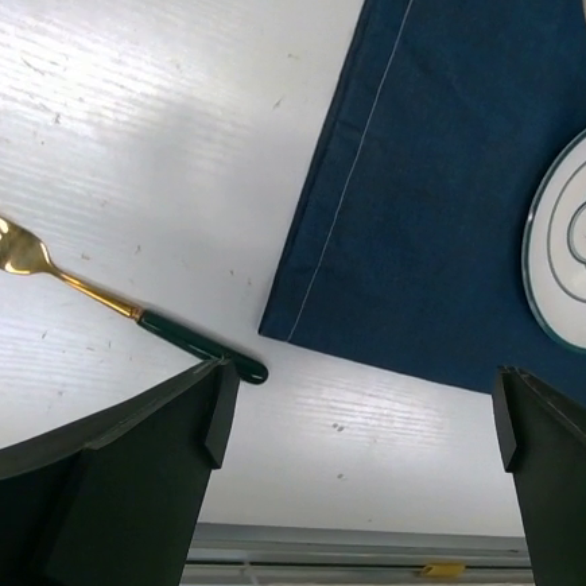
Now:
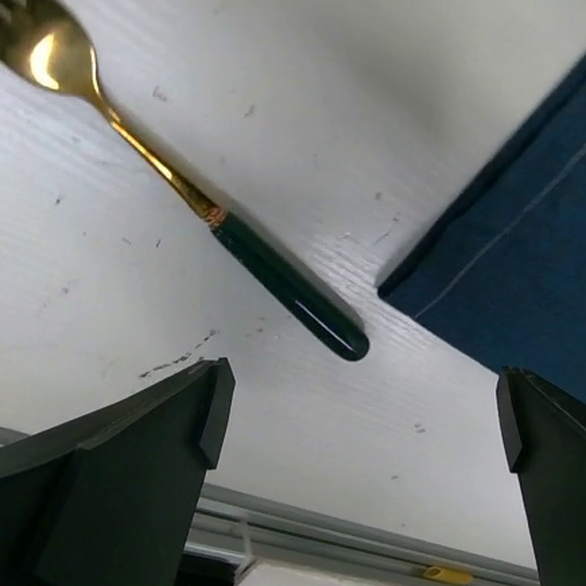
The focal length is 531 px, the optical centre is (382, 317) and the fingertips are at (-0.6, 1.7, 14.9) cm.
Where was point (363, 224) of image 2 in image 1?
[230, 292]
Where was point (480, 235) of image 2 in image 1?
[303, 273]
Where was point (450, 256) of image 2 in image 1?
[291, 293]
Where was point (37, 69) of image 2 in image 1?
[15, 266]
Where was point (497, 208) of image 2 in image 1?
[305, 253]
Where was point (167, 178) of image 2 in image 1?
[102, 301]
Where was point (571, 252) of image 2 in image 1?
[368, 265]
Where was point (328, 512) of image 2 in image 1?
[306, 525]
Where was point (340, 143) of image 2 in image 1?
[196, 249]
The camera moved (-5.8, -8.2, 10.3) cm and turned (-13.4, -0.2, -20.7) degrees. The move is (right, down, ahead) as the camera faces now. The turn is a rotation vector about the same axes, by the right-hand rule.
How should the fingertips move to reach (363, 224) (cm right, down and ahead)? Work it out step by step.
Same point in image 1: (230, 292)
Lens distortion: small
Without the rotation = (230, 292) rotated by (13.4, 0.2, 20.7) degrees = (267, 111)
Parallax in y = 111 - 224 = -113 px
Pixels from centre = 111 - 317 = -206 px
Depth = (focal length · move down - pixels from centre · move ahead) / parallax = (531 · (-8.2) - (-206) · 10.3) / (-113) = (-4354.2 - (-2121.8)) / (-113) = -2232.4 / (-113) = 19.8 cm
Right of the camera = (x - centre x) · depth / focal length = (363 - 382) · 19.8 / 531 = -0.7 cm
Down from the camera = (y - centre y) · depth / focal length = (224 - 317) · 19.8 / 531 = -3.5 cm
From the fingertips = (right, down, depth) - fingertips = (-0.7, -3.5, 19.8) - (-0.6, 1.7, 14.9) = (-0.1, -5.2, 4.9) cm
If I closed now, would that point be between the fingertips? no
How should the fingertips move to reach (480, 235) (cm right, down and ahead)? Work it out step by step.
Same point in image 1: (303, 273)
Lens distortion: small
Without the rotation = (303, 273) rotated by (13.4, 0.2, 20.7) degrees = (345, 119)
Parallax in x = 345 - 480 = -135 px
Pixels from centre = 345 - 382 = -37 px
Depth = (focal length · move right - pixels from centre · move ahead) / parallax = (531 · (-5.8) - (-37) · 10.3) / (-135) = (-3079.8 - (-381.1)) / (-135) = -2698.7 / (-135) = 20.0 cm
Right of the camera = (x - centre x) · depth / focal length = (480 - 382) · 20.0 / 531 = 3.7 cm
Down from the camera = (y - centre y) · depth / focal length = (235 - 317) · 20.0 / 531 = -3.1 cm
From the fingertips = (right, down, depth) - fingertips = (3.7, -3.1, 20.0) - (-0.6, 1.7, 14.9) = (4.3, -4.8, 5.1) cm
If I closed now, would that point be between the fingertips? no
